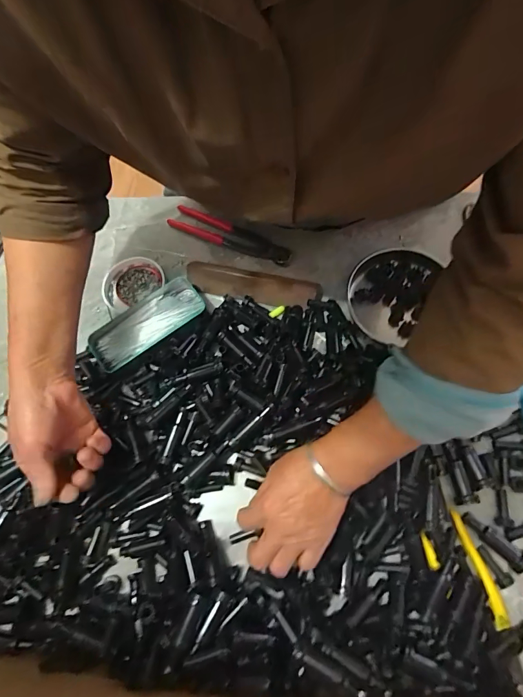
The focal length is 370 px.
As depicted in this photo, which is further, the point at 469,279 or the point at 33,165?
the point at 33,165

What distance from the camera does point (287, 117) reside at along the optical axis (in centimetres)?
21.3

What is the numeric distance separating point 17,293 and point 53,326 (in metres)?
0.04

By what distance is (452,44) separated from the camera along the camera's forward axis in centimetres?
15.7

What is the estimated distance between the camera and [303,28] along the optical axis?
0.573ft

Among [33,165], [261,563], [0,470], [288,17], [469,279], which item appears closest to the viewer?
[288,17]

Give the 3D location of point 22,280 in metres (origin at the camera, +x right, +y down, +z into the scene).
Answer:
(-0.231, -0.066, 0.359)

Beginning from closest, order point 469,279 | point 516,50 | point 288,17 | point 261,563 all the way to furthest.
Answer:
point 516,50 → point 288,17 → point 469,279 → point 261,563

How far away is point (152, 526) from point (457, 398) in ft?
1.14

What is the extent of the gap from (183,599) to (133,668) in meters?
0.07

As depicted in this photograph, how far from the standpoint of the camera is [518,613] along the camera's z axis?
14.92 inches

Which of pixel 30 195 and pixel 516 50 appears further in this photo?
pixel 30 195

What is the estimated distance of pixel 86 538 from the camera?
1.395 ft

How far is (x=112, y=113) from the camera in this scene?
0.23 m

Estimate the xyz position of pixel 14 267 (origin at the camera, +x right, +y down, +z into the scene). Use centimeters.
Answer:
(-23.9, -7.9, 36.1)

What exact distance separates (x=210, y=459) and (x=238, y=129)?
326 mm

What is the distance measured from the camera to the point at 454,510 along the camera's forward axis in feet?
1.32

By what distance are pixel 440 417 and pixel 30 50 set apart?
328mm

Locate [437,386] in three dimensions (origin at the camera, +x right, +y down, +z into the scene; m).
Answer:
(0.129, 0.028, 0.274)

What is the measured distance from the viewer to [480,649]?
1.131ft

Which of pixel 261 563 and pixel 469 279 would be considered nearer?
pixel 469 279

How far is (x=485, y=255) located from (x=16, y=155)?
36.5 cm

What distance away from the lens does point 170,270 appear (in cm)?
55.7
